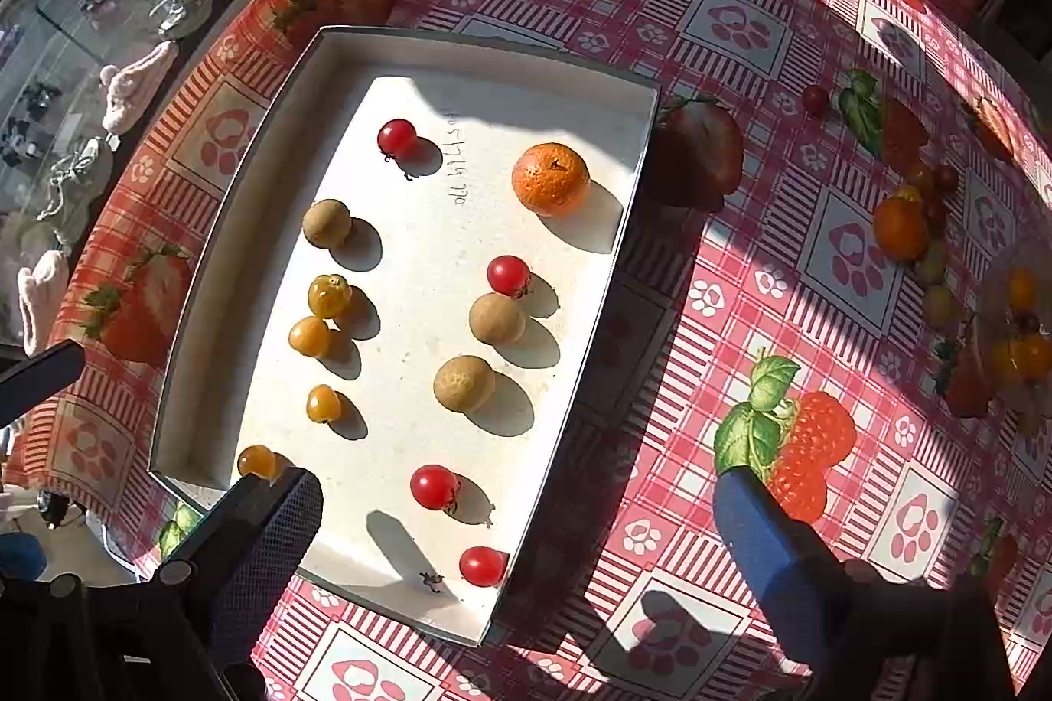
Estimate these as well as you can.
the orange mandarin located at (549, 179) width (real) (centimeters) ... 3.6
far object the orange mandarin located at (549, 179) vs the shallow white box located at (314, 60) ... shallow white box
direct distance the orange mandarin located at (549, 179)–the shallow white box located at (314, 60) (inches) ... 6.9
